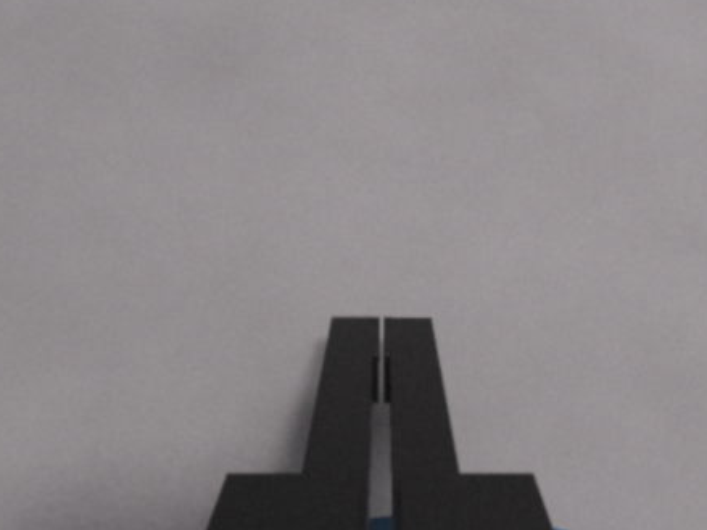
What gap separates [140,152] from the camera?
19.4 cm

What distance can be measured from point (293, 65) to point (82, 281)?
115 millimetres

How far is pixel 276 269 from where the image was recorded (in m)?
0.17

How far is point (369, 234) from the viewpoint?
0.581 feet

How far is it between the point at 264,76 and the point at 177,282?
0.315ft

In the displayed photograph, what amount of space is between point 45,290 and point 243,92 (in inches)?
3.90

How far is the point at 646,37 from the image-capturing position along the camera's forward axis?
0.795 feet

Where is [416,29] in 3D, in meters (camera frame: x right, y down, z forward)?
(0.027, -0.102, 0.239)

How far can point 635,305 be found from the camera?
0.17 metres

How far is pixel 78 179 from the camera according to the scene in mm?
186

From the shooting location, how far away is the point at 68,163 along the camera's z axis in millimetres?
190

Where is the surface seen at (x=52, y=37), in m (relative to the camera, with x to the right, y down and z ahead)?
(-0.118, -0.089, 0.226)

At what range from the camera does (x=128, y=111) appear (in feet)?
0.67

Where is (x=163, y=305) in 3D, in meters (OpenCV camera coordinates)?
(-0.054, 0.011, 0.161)

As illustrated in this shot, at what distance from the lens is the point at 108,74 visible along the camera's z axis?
215mm
